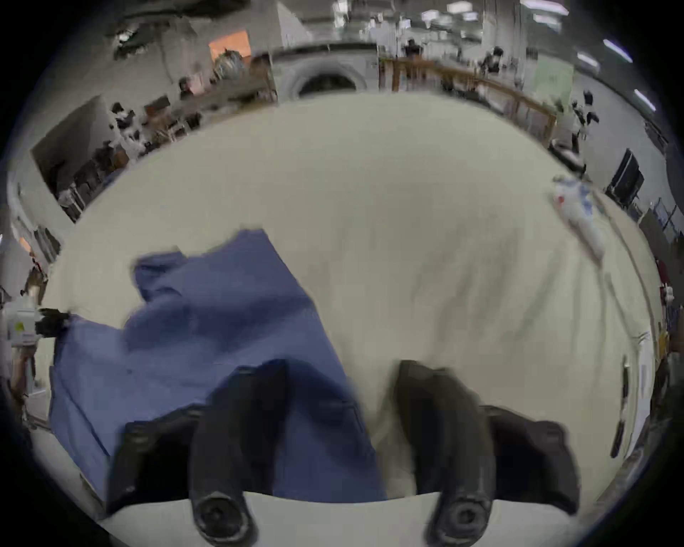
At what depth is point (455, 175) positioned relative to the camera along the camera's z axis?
0.204 m

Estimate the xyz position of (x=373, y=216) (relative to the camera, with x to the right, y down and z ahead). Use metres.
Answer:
(0.028, -0.050, 0.171)

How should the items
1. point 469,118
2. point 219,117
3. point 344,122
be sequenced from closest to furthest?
point 344,122 → point 469,118 → point 219,117

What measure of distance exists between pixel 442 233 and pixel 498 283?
63 mm

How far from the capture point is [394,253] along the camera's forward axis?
0.487ft

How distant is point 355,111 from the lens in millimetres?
363

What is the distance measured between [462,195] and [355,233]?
0.131m

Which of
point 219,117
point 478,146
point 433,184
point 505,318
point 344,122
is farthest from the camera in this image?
point 219,117

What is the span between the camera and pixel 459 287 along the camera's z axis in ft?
0.417

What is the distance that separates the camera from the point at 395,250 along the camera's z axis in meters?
0.150

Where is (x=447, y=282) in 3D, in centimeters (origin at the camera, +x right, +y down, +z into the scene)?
(7.4, 0.6, 13.0)

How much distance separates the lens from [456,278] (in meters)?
0.131

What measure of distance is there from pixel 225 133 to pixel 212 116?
5.447 feet

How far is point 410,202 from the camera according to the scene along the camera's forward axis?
17.7 cm

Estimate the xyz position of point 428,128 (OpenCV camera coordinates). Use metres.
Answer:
(0.165, -0.279, 0.299)

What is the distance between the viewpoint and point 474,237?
15.1 cm

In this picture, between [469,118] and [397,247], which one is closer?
[397,247]

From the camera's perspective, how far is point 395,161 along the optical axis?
22.3 cm

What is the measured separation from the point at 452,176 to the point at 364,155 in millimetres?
116

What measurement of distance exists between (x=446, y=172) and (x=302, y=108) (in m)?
0.455

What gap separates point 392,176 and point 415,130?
0.185 meters

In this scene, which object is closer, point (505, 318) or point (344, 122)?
point (505, 318)
